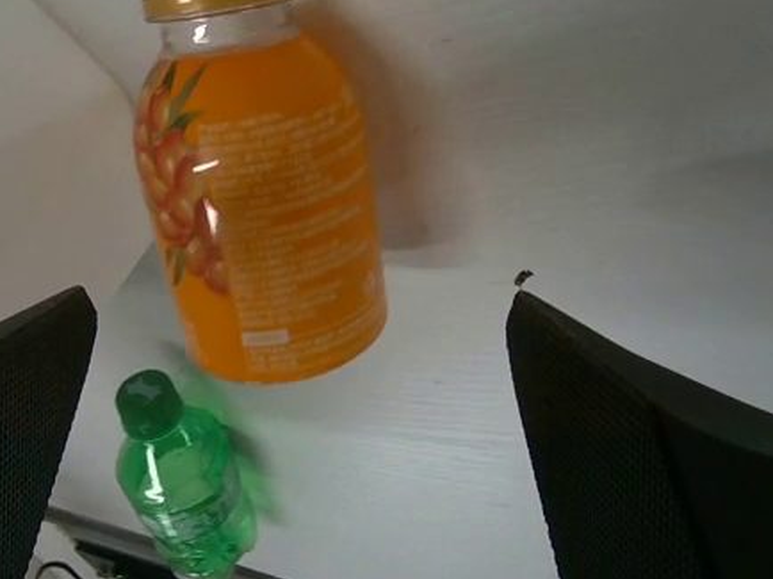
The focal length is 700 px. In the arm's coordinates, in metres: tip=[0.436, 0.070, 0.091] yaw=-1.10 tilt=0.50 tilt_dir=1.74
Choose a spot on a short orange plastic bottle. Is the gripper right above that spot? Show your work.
Short orange plastic bottle: pixel (266, 211)
Going straight down, the gripper lands at: (430, 122)
Error right in the image ≈ -0.021 m
Error up in the image ≈ 0.000 m
Image right, in the arm's axes = (cos(yaw), sin(yaw)) = (cos(-1.10), sin(-1.10)) = (0.454, -0.891)
Image up, in the arm's axes = (-sin(yaw), cos(yaw)) = (0.891, 0.454)
Move = error right × image right + error up × image up = -0.021 × (0.454, -0.891) + 0.000 × (0.891, 0.454) = (-0.010, 0.019) m
Goal = tip + move = (0.436, 0.070) + (-0.010, 0.019) = (0.426, 0.089) m
Length of the move = √((-0.010)² + 0.019²) = 0.021 m
Lined up (within 0.02 m)? 0.021 ≥ 0.02, so no
